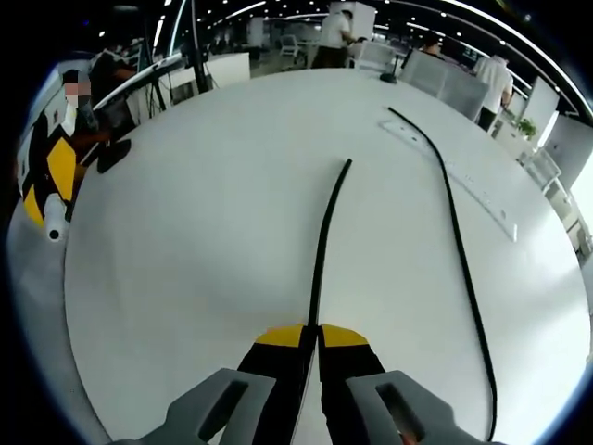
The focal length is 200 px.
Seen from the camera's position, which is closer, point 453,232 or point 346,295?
point 346,295

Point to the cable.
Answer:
[326, 213]

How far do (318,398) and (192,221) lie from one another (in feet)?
0.593

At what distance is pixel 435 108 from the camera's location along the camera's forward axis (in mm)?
431

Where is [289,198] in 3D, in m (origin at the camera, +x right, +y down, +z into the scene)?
(-0.015, -0.030, 0.184)

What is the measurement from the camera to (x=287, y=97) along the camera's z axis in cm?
33.9

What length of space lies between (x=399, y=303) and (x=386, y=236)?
60mm

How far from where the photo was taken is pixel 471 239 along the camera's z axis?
0.167m

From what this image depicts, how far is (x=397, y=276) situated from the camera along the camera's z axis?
0.144 meters

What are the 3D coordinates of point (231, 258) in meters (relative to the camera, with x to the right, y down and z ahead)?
(-0.059, 0.022, 0.148)

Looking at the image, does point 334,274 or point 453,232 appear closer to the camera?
point 334,274

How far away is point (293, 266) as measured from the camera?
0.482 feet

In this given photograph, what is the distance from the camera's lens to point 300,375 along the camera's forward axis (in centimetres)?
6.0

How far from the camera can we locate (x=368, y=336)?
0.390 feet

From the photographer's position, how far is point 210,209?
173mm

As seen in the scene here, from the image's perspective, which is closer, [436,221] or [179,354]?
[179,354]

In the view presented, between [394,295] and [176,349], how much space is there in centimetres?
17.2

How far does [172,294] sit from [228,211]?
0.295 feet
